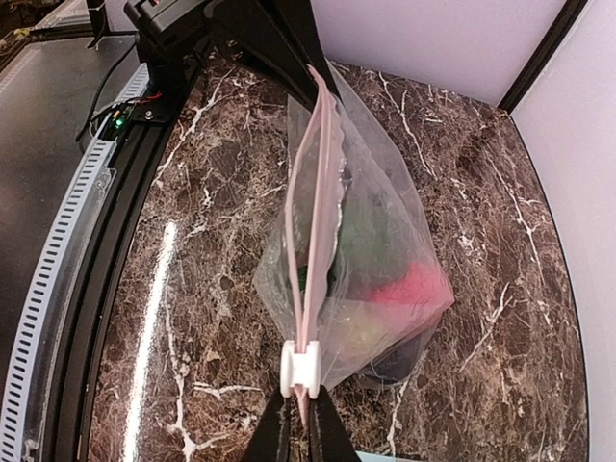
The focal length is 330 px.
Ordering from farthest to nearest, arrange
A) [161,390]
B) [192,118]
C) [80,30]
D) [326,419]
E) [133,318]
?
[80,30] > [192,118] > [133,318] > [161,390] > [326,419]

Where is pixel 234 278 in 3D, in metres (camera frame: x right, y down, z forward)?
(-0.074, 0.054, 0.374)

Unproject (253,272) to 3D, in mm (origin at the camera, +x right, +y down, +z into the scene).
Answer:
(-53, 48, 381)

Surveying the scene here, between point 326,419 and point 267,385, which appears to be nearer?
point 326,419

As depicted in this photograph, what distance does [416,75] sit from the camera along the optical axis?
2.242 ft

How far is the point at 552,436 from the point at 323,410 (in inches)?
19.95

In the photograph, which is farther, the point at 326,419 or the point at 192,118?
the point at 192,118

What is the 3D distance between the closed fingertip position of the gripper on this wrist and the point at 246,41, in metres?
0.14

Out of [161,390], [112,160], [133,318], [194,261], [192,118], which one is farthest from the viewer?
[192,118]

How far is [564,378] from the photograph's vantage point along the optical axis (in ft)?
1.19

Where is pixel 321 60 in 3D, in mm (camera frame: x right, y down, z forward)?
(10, -78, 136)

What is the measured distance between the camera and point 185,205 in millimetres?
409

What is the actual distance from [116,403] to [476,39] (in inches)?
35.44

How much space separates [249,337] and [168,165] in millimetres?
262

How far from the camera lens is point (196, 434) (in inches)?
11.19

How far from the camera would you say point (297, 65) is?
0.13m

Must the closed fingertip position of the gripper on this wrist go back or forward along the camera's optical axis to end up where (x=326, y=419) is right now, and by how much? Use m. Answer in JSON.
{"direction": "back", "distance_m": 0.021}

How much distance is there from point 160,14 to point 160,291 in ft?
1.00

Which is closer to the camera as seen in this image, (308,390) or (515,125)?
(308,390)

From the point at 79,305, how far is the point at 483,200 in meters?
0.62

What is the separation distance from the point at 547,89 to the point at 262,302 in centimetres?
75.6

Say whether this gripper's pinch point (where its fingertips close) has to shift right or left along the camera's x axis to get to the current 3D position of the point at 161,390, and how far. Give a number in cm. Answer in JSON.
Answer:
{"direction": "left", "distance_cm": 14.5}

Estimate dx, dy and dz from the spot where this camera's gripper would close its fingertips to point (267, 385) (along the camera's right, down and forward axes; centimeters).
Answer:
(-3.4, 11.0, 22.8)

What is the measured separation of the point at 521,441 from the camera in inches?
12.35

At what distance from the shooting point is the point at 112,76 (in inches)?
20.27

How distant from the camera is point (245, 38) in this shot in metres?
0.12

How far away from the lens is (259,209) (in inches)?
16.66
